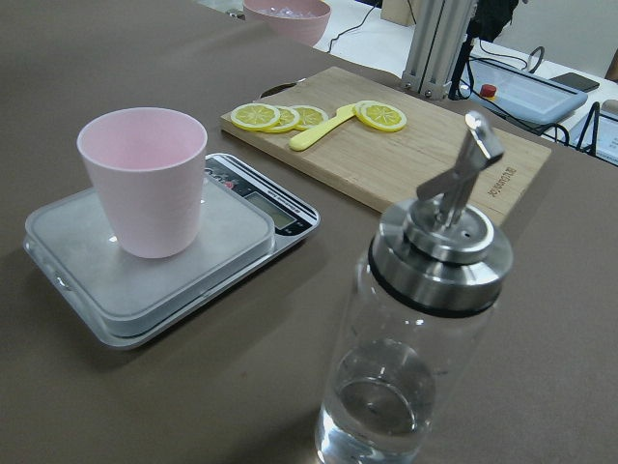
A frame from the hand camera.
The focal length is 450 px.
What does the cup at pixel (x=142, y=154) measure lengthwise?
=> roughly 10.0 cm
How far does the camera sit from the scale at pixel (x=127, y=297)?
=> roughly 29.1 cm
From the camera, how far is the cup at pixel (x=142, y=154)?
=> roughly 31.7 cm
